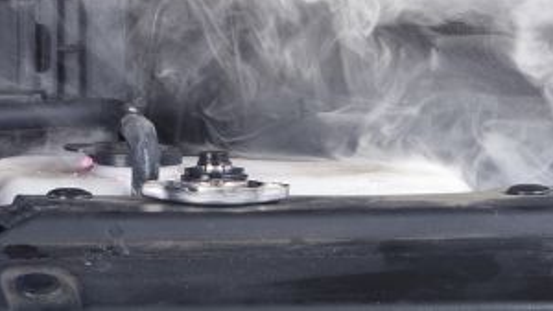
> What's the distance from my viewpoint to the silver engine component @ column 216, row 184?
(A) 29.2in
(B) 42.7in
(B) 42.7in
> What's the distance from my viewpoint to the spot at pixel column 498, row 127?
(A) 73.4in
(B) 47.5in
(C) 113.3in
(B) 47.5in
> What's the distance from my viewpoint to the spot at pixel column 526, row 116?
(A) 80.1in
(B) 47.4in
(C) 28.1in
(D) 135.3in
(B) 47.4in
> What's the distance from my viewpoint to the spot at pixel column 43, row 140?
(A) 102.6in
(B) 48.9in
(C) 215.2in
(B) 48.9in
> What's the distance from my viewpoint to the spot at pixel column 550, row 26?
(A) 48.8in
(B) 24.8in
(A) 48.8in
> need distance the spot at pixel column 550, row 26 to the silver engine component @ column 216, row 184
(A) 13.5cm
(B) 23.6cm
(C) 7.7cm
(B) 23.6cm
